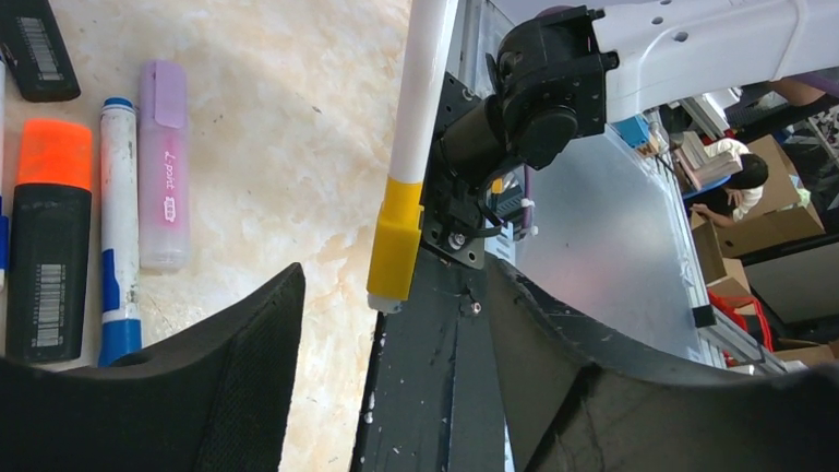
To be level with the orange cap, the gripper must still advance 7 centimetres.
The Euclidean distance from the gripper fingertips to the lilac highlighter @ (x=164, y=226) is 14 centimetres.
